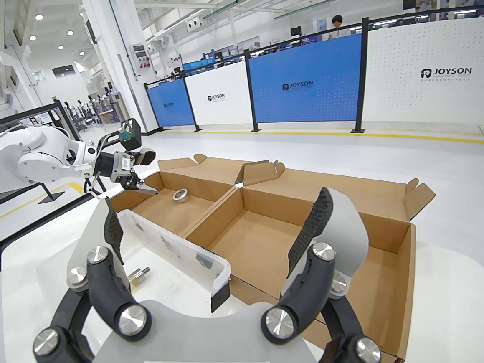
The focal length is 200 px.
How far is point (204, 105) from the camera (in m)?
3.581
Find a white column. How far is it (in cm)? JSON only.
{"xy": [126, 79], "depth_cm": 381.6}
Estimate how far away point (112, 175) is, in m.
0.459
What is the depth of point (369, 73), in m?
2.080
